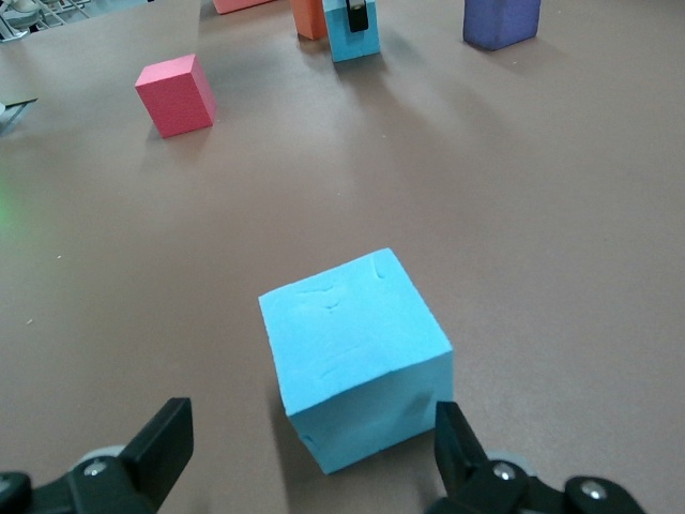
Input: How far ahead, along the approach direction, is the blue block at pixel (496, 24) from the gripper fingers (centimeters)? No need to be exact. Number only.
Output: 30
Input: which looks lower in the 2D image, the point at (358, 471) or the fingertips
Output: the point at (358, 471)
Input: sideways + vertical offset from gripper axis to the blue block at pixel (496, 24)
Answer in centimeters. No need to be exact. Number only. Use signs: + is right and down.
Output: [17, -27]
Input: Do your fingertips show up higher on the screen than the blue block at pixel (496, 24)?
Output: no
